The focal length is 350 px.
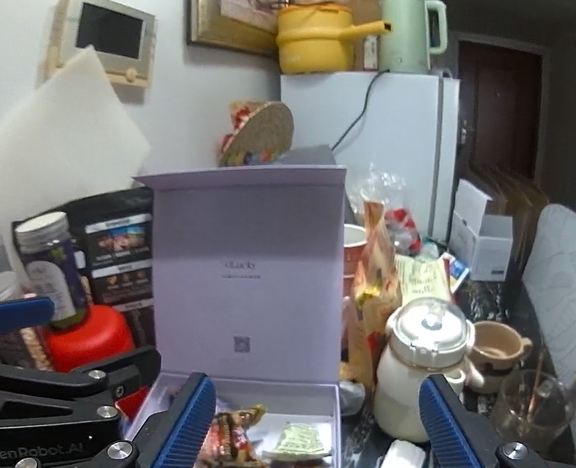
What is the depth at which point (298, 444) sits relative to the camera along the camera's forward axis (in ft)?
1.048

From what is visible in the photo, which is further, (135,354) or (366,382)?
(366,382)

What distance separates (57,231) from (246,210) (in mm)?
204

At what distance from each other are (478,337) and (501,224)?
0.340 metres

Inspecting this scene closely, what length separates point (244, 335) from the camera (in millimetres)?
382

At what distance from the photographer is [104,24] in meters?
0.464

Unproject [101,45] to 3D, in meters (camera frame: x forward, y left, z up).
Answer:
(0.473, 0.314, 0.324)

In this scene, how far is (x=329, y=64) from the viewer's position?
0.907 m

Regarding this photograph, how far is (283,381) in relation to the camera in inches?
14.84

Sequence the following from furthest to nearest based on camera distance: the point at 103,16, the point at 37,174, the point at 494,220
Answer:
1. the point at 494,220
2. the point at 103,16
3. the point at 37,174

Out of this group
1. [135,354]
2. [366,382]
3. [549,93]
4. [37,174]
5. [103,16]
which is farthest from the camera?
[549,93]

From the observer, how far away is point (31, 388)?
3.51 inches

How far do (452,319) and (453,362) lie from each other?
43mm

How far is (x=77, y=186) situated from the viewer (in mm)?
481

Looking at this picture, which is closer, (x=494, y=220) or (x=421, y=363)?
(x=421, y=363)

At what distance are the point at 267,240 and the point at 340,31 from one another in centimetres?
74.7

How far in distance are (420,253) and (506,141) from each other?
3215 mm

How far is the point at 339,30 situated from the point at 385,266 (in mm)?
787

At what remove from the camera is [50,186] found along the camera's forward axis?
1.428 feet

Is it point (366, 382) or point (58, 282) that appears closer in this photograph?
point (58, 282)

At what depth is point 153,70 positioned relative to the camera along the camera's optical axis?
0.603 metres

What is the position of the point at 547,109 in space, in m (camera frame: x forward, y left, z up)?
(2.695, -2.531, 1.368)

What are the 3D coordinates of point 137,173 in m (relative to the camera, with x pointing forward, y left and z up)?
(0.593, 0.271, 0.114)
